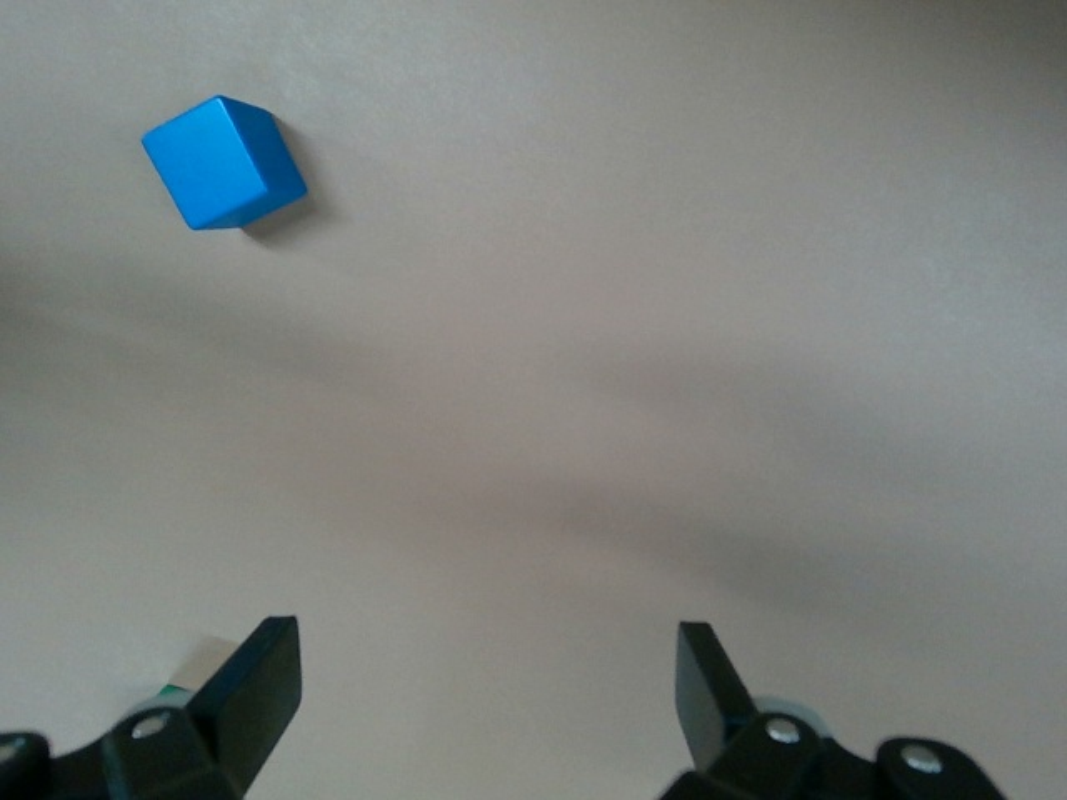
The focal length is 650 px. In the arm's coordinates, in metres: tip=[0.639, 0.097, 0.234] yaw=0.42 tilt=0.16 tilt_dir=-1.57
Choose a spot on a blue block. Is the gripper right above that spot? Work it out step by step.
Blue block: at (220, 157)
Going straight down, the gripper lands at: (540, 398)
Error right in the picture ≈ -0.154 m
Error up in the picture ≈ 0.138 m
Picture right, in the arm's axes = (cos(yaw), sin(yaw)) = (cos(0.42), sin(0.42)) = (0.913, 0.408)
Picture up, in the arm's axes = (-sin(yaw), cos(yaw)) = (-0.408, 0.913)
Move = error right × picture right + error up × picture up = -0.154 × (0.913, 0.408) + 0.138 × (-0.408, 0.913) = (-0.197, 0.063) m
Target = tip + move = (0.639, 0.097) + (-0.197, 0.063) = (0.442, 0.160) m
Distance to move = √((-0.197)² + 0.063²) = 0.207 m
Lined up (within 0.02 m)? 0.207 ≥ 0.02, so no
